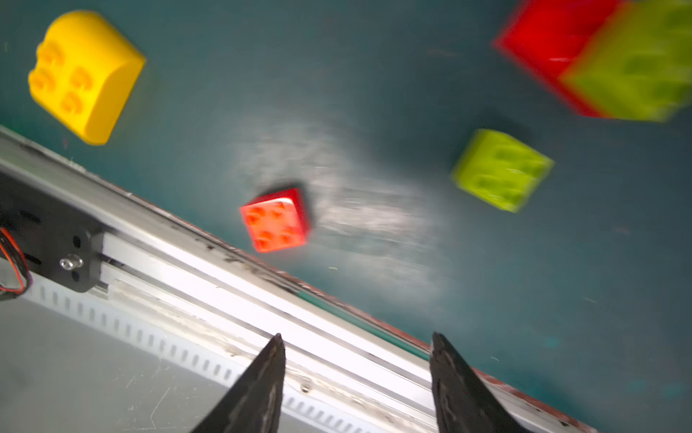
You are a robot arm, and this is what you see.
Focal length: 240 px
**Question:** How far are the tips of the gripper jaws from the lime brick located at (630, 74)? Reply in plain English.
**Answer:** The straight-line distance between the gripper tips and the lime brick located at (630, 74) is 148 millimeters.

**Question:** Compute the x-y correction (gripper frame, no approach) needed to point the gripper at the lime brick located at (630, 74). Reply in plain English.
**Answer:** In the gripper frame, pointing the fingers straight at the lime brick located at (630, 74) calls for a shift of 108 millimeters to the right and 91 millimeters up.

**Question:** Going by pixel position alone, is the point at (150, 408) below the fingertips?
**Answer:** Yes.

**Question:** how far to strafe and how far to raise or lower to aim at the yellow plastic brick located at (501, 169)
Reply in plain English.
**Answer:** Lining up the fingers on the yellow plastic brick located at (501, 169) means moving them 82 millimeters to the right and 48 millimeters up.

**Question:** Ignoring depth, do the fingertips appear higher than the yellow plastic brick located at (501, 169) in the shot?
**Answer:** No.

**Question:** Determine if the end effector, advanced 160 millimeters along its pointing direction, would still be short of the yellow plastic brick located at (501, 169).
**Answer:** No.

